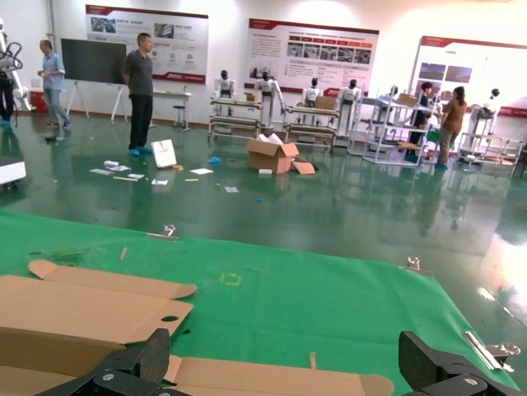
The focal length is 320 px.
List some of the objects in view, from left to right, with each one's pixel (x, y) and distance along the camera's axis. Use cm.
1. brown cardboard box: [66, 321], 42.0 cm
2. black display board: [83, 60], 565.0 cm
3. black stool: [179, 124], 615.7 cm
4. white table: [184, 96], 594.6 cm
5. brown cardboard box: [193, 376], 40.5 cm
6. white humanoid robot: [225, 87], 578.9 cm
7. brown cardboard box: [262, 155], 409.2 cm
8. white humanoid robot: [269, 87], 564.6 cm
9. white humanoid robot: [310, 95], 569.2 cm
10. brown cardboard box: [322, 102], 569.9 cm
11. white humanoid robot: [347, 96], 556.0 cm
12. brown cardboard box: [403, 99], 479.4 cm

